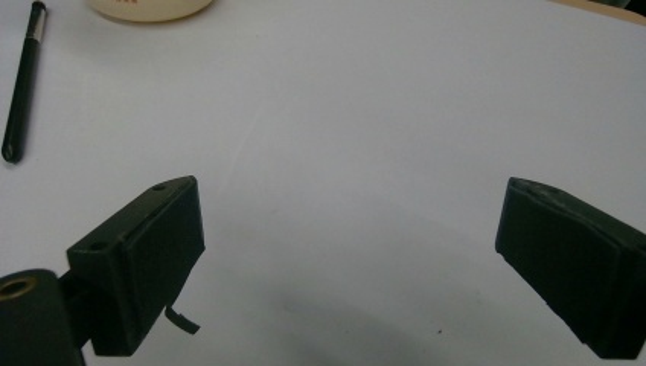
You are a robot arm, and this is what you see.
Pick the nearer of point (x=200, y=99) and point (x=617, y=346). Point (x=617, y=346)
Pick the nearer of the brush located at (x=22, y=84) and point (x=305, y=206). Point (x=305, y=206)
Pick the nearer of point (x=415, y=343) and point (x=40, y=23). Point (x=415, y=343)
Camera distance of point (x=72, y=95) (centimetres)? 18.6 centimetres
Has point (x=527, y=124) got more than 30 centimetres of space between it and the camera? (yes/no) No
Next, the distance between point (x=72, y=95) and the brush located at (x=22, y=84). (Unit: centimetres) 2.5 centimetres
